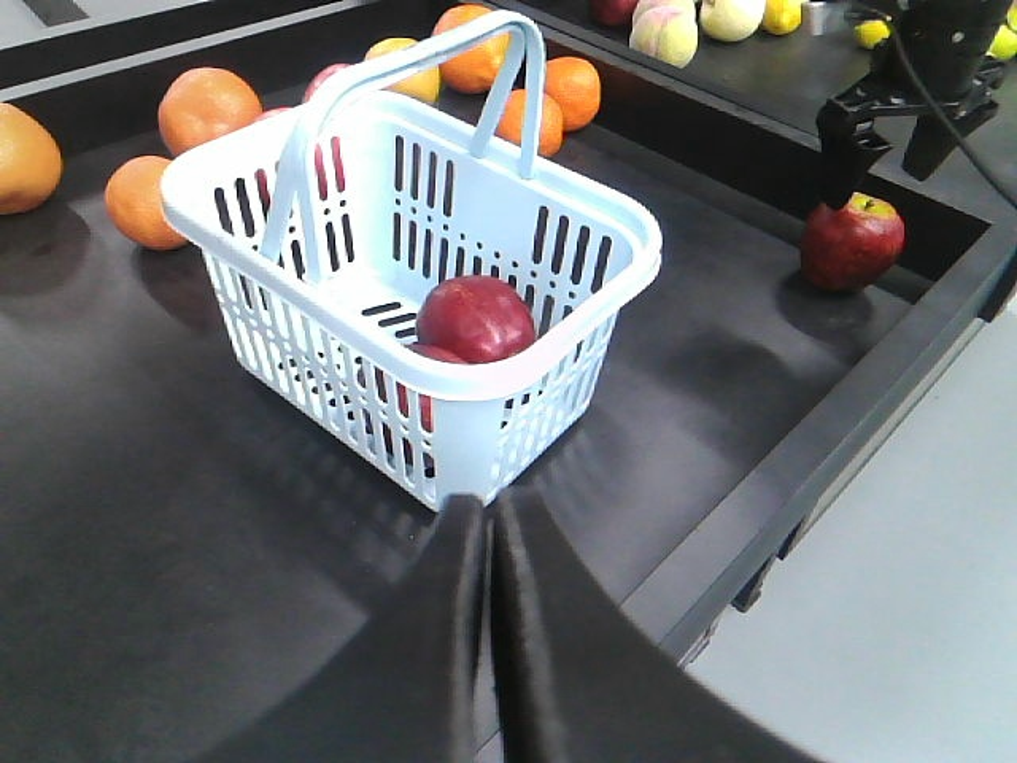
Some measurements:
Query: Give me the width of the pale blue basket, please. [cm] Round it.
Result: 26 centimeters
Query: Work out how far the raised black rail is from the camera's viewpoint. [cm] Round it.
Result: 47 centimeters
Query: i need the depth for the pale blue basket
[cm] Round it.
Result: 47 centimeters
